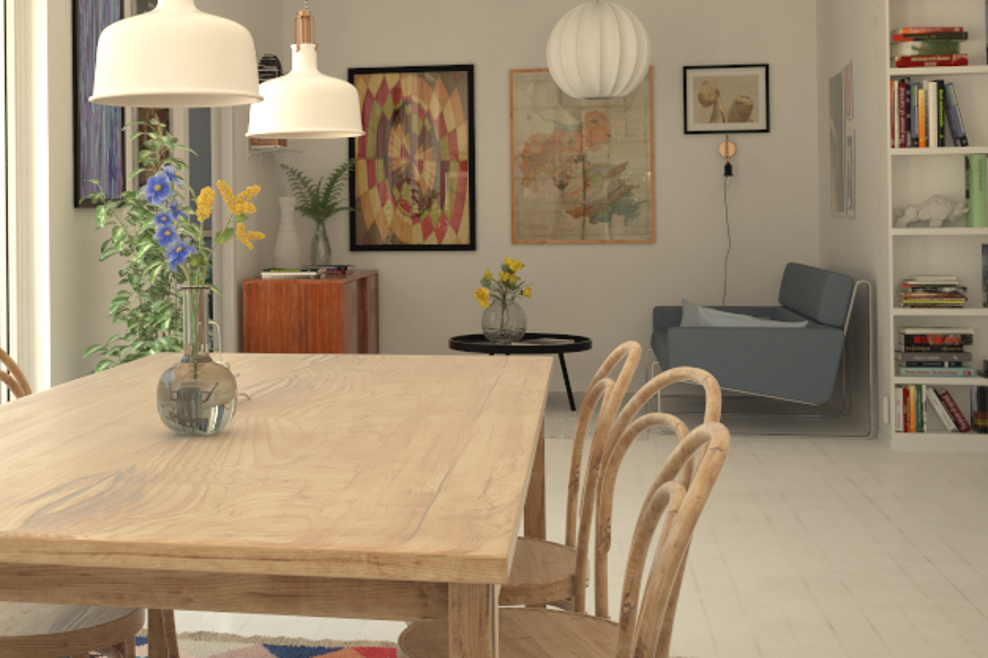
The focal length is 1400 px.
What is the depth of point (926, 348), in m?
6.269
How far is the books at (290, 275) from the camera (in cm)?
758.7
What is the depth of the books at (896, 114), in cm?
633.7
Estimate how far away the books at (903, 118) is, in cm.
632.4
